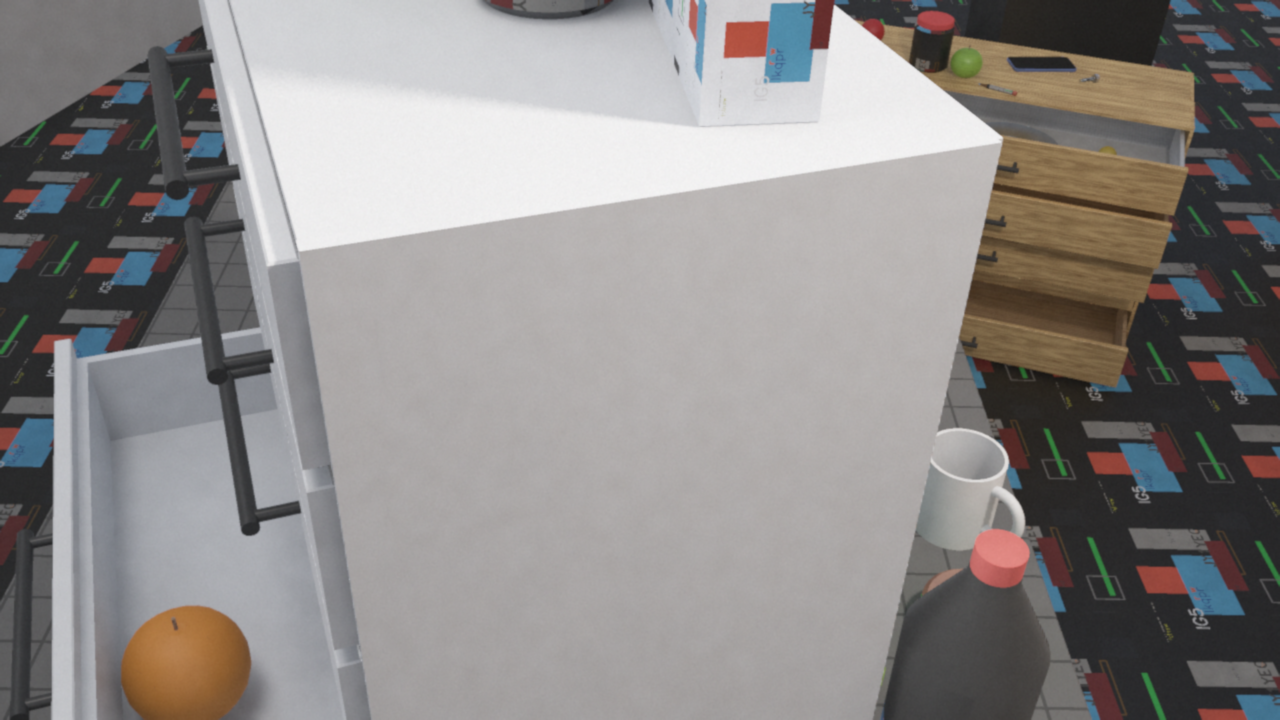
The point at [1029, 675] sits 0.726m from the camera.
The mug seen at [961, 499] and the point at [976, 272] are 1.919m apart.
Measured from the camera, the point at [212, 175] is 0.612m away.
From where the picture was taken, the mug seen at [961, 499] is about 1.107m away.
